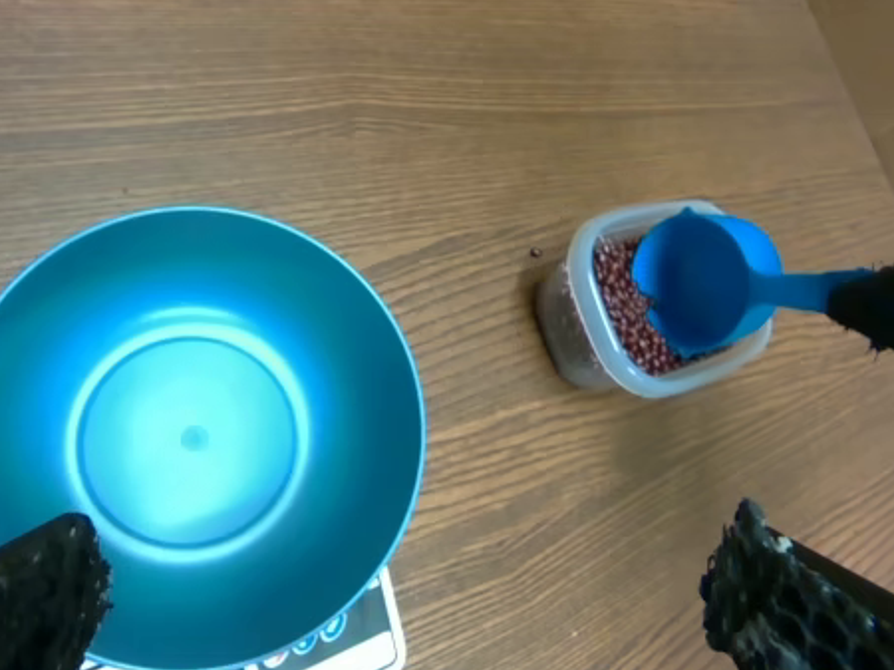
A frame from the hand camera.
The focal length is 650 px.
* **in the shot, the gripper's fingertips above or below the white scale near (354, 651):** Above
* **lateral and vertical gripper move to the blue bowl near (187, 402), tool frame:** Left 107 mm; down 90 mm
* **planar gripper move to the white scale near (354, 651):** Left 33 mm; down 212 mm
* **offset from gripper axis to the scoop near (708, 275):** Right 173 mm; down 73 mm
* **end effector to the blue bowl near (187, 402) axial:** 178 mm
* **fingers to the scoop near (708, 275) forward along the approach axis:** 293 mm
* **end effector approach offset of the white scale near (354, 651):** 143 mm
